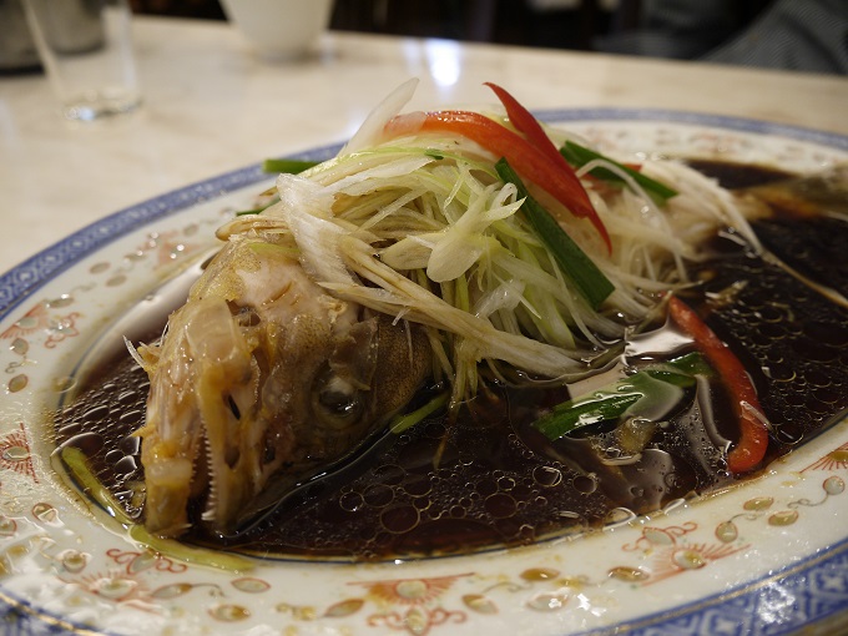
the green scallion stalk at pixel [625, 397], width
0.9cm
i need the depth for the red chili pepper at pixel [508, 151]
32.1cm
